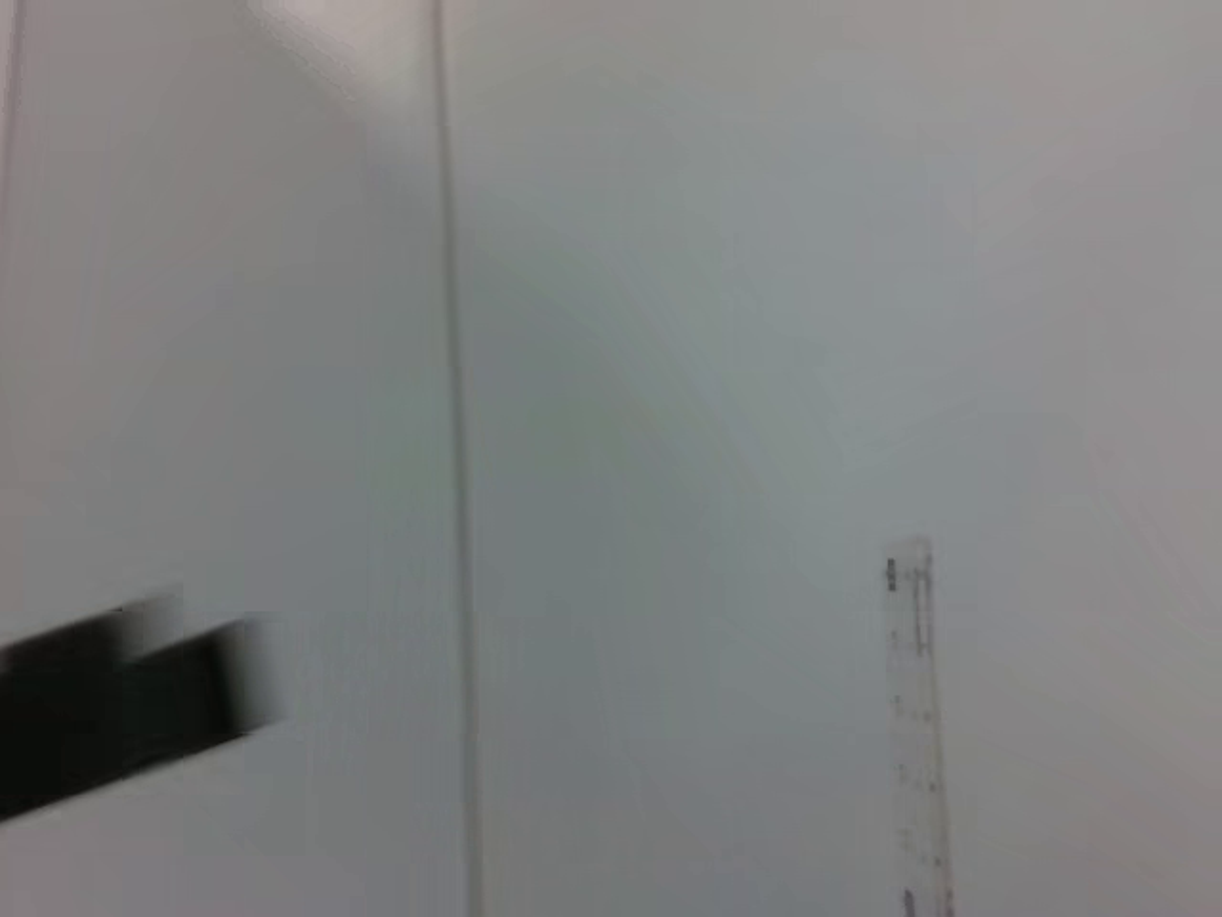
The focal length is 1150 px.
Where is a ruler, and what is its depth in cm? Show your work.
Pixel: (923, 830)
Edge pixels: (889, 729), (941, 726)
Size in pixels = √((941 - 889)² + (729 - 726)²) = 52 px
Actual size ≈ 1.9 cm
Depth = focal length · actual size / size in pixels = 1150 · 1.9 / 52 = 42.0 cm
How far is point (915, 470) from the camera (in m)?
0.47
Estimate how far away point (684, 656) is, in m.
0.49
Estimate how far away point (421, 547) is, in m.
0.57
